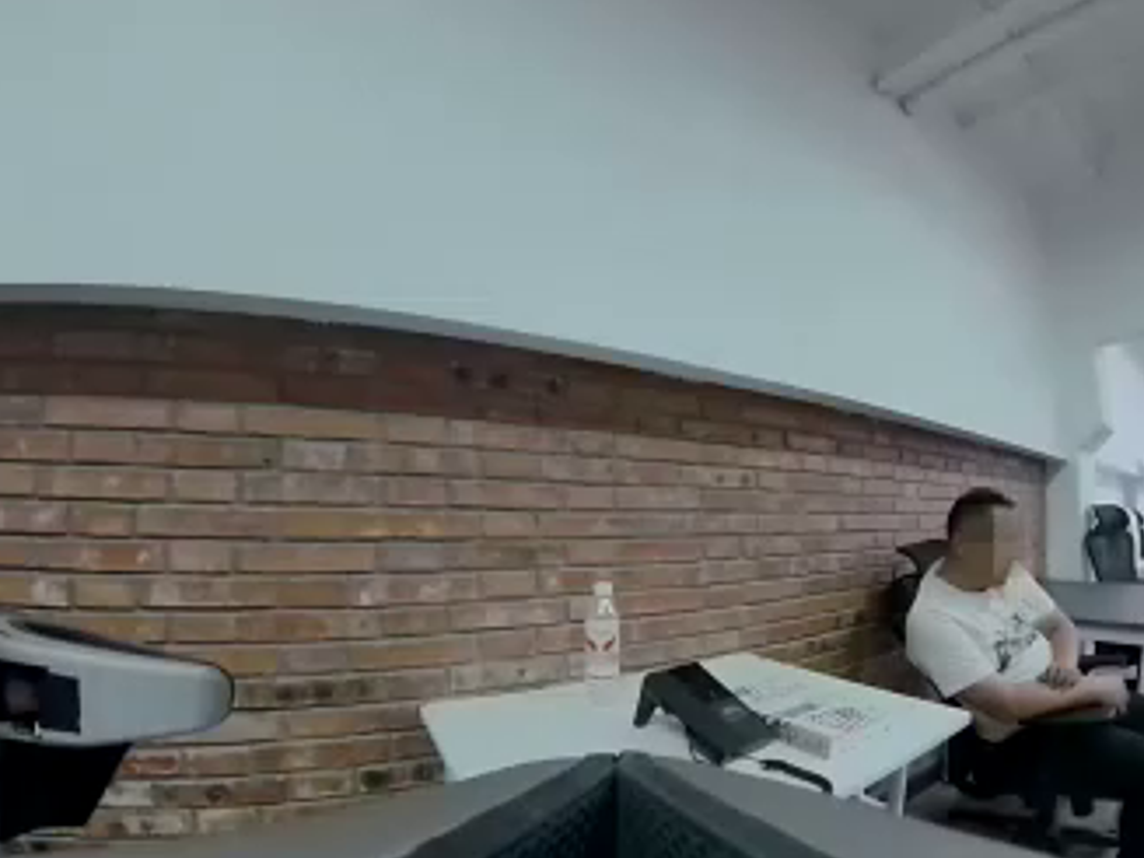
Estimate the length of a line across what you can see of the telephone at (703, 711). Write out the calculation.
Physical size ≈ 20.6 cm
Opposite edges: (646, 683), (768, 744)
Size in pixels = √((768 - 646)² + (744 - 683)²) = 136 px
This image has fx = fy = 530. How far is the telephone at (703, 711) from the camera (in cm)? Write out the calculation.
Depth = focal length · physical size / size in pixels = 530 · 20.6 / 136 = 80.3 cm
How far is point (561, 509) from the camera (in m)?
1.097
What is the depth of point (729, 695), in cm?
81.7
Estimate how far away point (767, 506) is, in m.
1.400
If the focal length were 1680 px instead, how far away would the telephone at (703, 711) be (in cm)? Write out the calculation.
Depth = focal length · physical size / size in pixels = 1680 · 20.6 / 136 = 254.5 cm
